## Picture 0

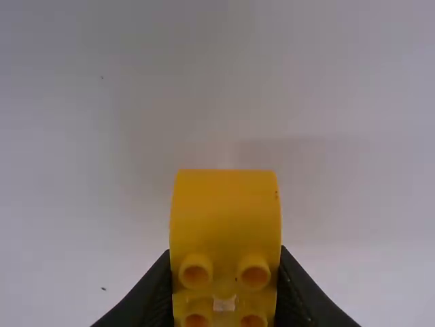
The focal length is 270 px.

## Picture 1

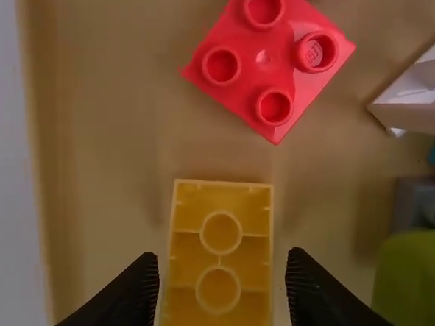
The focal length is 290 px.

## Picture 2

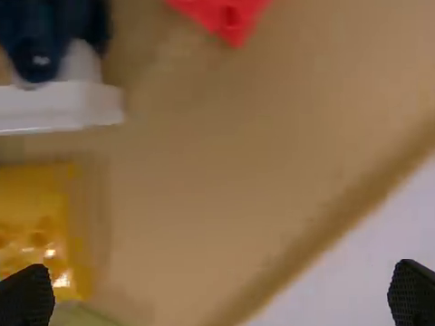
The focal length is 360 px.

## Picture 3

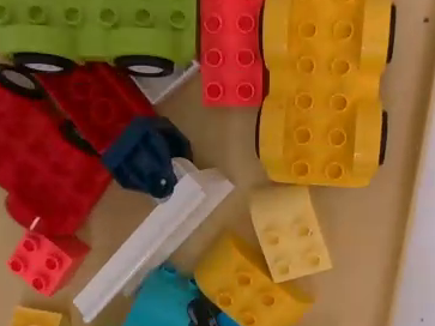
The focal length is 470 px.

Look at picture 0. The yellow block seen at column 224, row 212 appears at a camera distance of 7.5 cm.
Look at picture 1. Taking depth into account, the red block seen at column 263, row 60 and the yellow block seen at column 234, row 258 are 6.0 cm apart.
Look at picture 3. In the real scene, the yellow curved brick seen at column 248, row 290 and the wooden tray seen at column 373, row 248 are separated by 7.1 cm, point to point.
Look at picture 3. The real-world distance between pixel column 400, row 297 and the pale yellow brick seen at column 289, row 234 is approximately 7.5 cm.
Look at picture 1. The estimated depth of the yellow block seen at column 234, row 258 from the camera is 9.2 cm.
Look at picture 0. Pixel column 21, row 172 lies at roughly 10.5 cm from the camera.
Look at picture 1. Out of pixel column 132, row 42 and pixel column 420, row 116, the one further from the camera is pixel column 132, row 42.
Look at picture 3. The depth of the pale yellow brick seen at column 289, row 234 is 23.3 cm.
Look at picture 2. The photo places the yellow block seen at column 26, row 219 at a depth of 13.8 cm.
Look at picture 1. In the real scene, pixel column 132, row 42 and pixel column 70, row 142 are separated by 4.1 cm, point to point.
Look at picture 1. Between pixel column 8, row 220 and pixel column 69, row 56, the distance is 7.0 cm.
